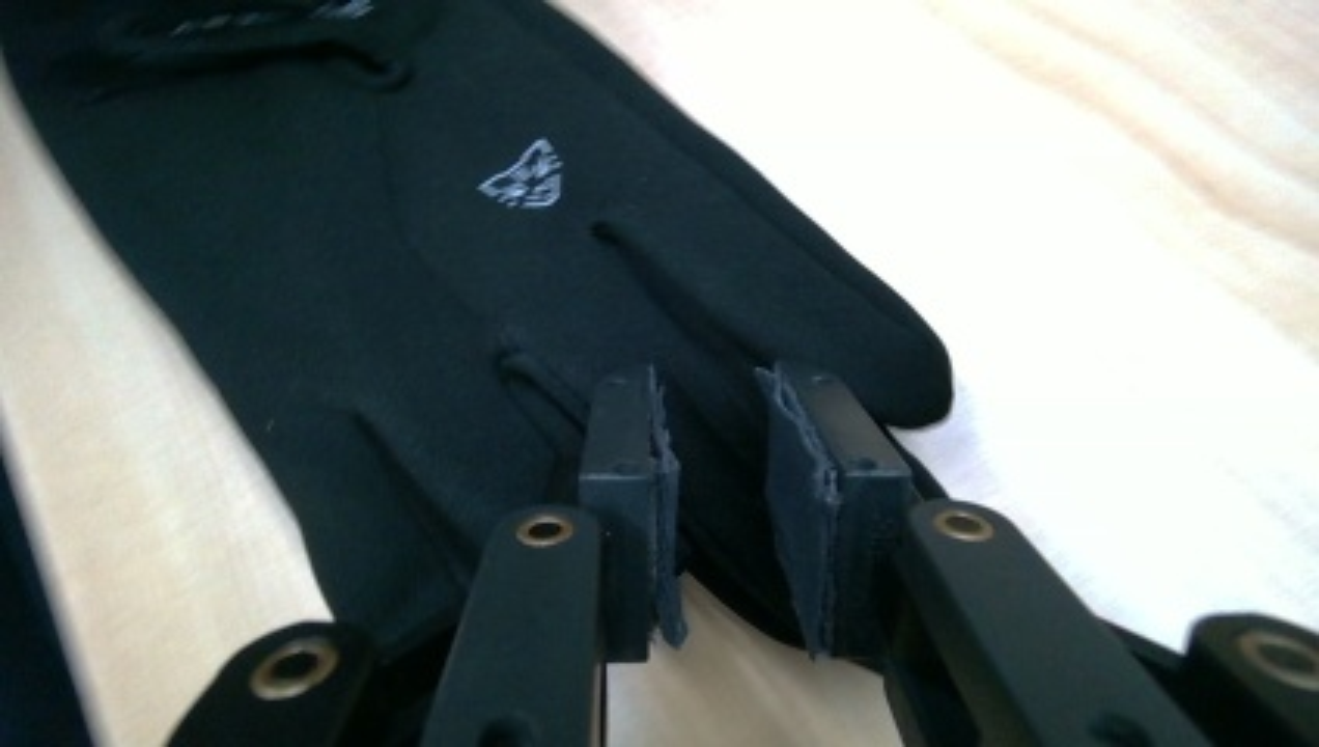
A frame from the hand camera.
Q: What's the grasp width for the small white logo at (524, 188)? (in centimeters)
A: 1.5 centimeters
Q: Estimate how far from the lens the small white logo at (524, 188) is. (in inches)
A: 5.5 inches
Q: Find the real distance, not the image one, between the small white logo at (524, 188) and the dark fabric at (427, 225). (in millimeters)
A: 22 millimeters
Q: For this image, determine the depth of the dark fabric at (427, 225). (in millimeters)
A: 141 millimeters
